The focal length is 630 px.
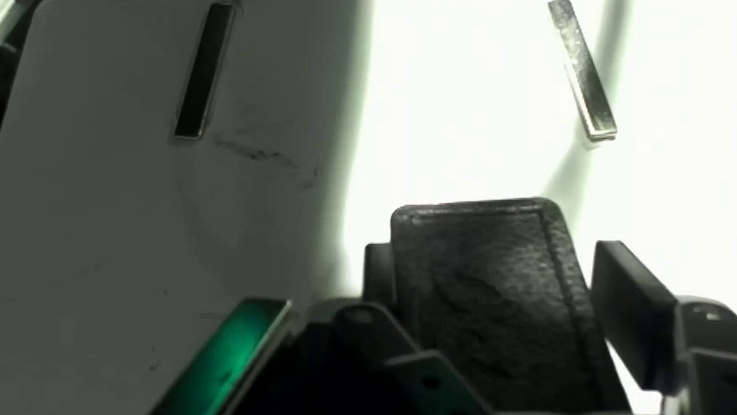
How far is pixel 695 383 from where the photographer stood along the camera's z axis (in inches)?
3.72

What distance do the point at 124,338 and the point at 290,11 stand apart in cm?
13.5

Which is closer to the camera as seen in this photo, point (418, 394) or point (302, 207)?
point (418, 394)

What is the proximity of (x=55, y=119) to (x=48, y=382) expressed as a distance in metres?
0.097

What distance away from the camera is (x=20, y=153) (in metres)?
0.231

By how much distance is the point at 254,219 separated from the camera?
21.2 centimetres

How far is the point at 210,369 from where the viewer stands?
0.341 ft

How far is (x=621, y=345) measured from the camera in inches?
5.88

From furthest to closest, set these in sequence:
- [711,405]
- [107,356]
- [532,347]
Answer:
[107,356] → [532,347] → [711,405]

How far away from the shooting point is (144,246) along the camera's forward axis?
0.211m

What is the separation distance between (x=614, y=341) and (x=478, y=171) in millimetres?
78

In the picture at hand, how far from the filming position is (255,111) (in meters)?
0.230

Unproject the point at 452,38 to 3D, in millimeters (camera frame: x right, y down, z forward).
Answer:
(32, -63, 235)

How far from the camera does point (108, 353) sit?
197 millimetres

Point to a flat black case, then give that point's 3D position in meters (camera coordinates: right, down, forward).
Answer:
(481, 274), at (0.028, 0.016, 0.152)

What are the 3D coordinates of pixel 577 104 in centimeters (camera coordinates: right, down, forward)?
(7.4, -3.6, 22.0)

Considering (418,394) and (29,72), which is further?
(29,72)

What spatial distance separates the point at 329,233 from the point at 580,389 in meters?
0.100
